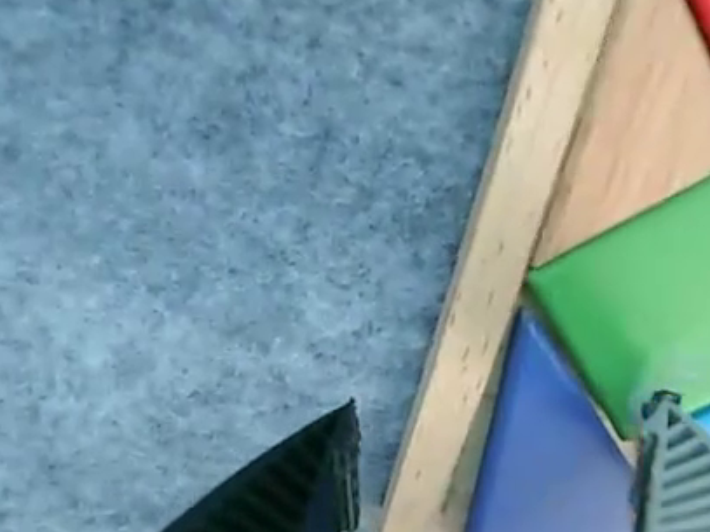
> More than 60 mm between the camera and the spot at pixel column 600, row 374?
Yes.
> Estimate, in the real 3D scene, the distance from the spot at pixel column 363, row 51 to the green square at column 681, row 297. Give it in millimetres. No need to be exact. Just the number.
60
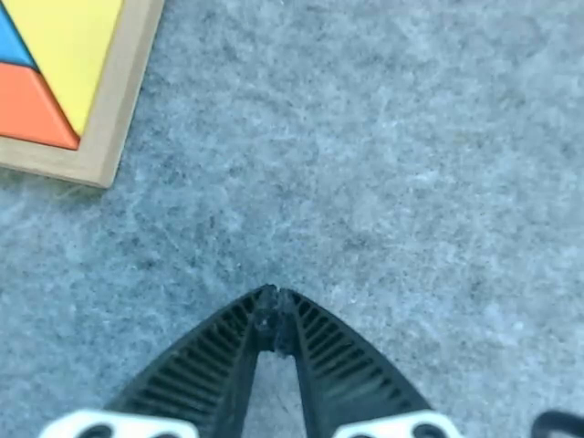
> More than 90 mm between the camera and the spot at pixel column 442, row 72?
Yes.
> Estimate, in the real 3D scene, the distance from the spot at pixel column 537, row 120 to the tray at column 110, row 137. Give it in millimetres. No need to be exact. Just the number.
144
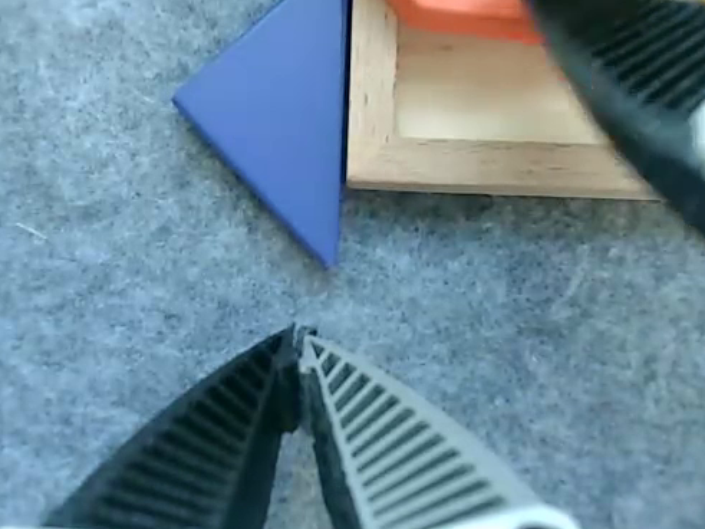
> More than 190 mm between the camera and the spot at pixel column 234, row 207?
No.
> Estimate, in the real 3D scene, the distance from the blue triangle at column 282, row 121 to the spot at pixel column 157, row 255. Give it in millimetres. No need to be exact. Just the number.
38
